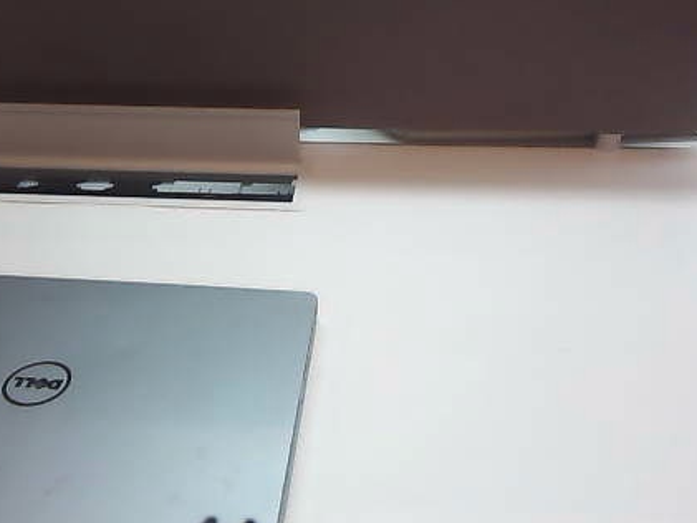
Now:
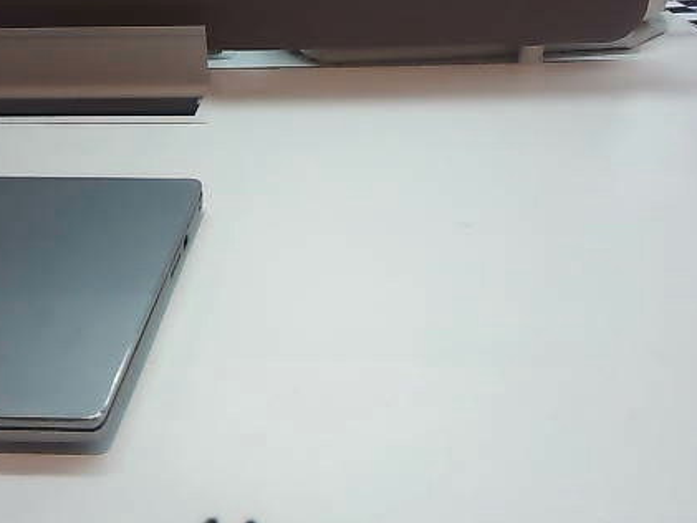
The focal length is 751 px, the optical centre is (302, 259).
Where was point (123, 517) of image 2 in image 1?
out of view
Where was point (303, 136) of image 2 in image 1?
[397, 232]
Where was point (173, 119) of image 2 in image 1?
[272, 206]
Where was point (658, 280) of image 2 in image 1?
out of view
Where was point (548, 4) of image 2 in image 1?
[628, 98]
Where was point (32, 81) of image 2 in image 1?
[135, 154]
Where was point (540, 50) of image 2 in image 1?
[618, 137]
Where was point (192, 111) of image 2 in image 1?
[290, 197]
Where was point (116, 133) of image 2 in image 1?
[222, 221]
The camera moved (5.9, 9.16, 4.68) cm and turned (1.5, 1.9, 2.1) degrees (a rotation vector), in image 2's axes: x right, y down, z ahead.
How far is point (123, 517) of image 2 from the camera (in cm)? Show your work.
Match in image 1: out of view, so can't triangulate
Depth by eye: about 28.5 cm
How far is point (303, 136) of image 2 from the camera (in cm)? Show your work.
Match in image 1: (397, 232)
Lens distortion: small
Without the rotation = (397, 232) rotated by (-1.5, -1.9, -2.1) degrees = (371, 249)
Shift in y = 249 - 136 = 113 px
Pixels from centre = 249 - 259 = -10 px
Depth = (focal length * move down - pixels from centre * move ahead) / shift = (751 * 9.16 - (-10) * 4.68) / 113 = (6879.16 - (-46.8)) / 113 = 6925.96 / 113 = 61.3 cm
